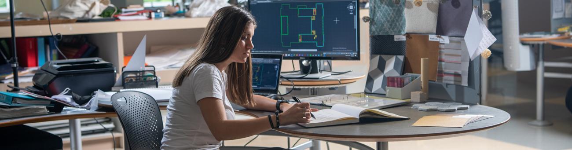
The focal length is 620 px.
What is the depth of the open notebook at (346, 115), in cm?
191.7
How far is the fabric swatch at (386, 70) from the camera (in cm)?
252.3
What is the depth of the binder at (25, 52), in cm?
354.3
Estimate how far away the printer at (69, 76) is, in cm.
274.0
